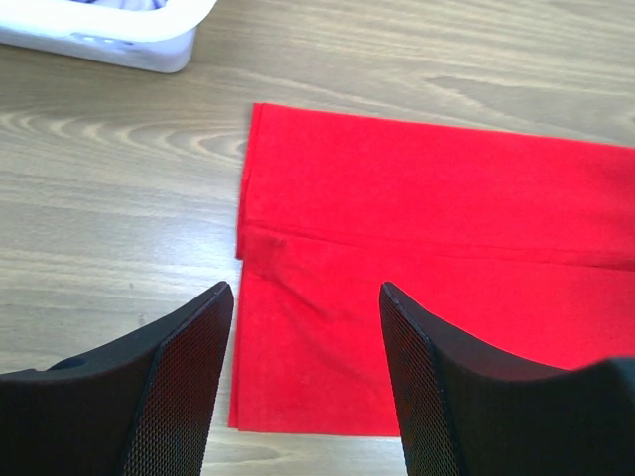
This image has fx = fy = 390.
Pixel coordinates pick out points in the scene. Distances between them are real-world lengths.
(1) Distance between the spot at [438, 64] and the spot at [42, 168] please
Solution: That's roughly 307 mm.
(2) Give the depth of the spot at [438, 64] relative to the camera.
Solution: The camera is 315 mm from the spot at [438, 64].
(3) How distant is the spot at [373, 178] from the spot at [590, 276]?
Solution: Around 189 mm.
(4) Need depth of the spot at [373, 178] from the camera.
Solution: 293 mm.
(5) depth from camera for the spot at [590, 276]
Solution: Close to 304 mm.
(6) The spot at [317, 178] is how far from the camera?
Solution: It's 287 mm away.
